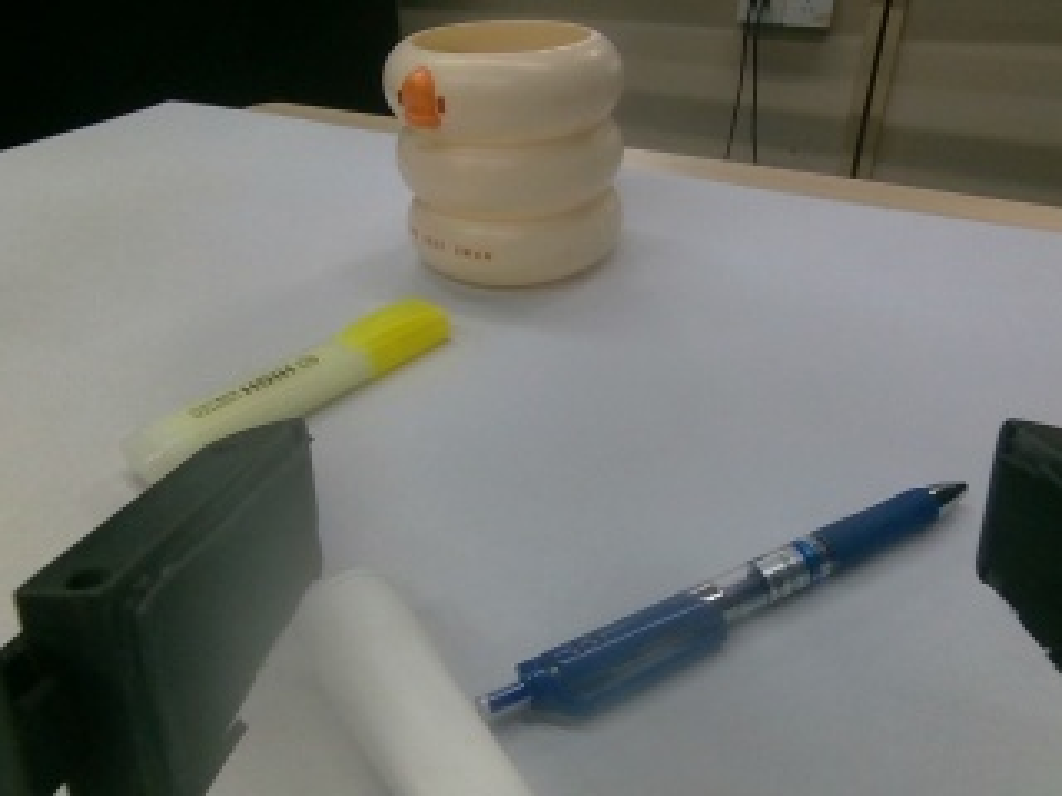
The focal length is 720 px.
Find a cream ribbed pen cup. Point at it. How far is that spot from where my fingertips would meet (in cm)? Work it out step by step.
Where the fingertips would meet: pixel (640, 439), depth ≈ 11.2 cm
Cream ribbed pen cup: pixel (506, 150), depth ≈ 28.7 cm
Forward = object depth - fingertip depth = 28.7 - 11.2 = 17.5 cm
Right of the fingertips ≈ -3.9 cm
Down from the fingertips ≈ -10.5 cm
Total distance = √(forward² + right² + down²) = √(17.5² + (-3.9)² + (-10.5)²) = 20.8 cm
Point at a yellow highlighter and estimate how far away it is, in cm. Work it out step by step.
Position in the image: (287, 386)
Opposite edges: (132, 467), (443, 311)
Size in the image = √((443 - 132)² + (467 - 311)²) = 348 px
Physical size ≈ 12.1 cm
Distance = focal length × physical size / size in the image = 720 × 12.1 / 348 = 25.0 cm
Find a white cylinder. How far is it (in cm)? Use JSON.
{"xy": [399, 691], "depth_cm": 15.1}
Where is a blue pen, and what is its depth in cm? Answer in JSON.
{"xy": [721, 605], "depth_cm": 17.5}
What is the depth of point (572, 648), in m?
0.17
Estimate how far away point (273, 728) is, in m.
0.16
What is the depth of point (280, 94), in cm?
123.2
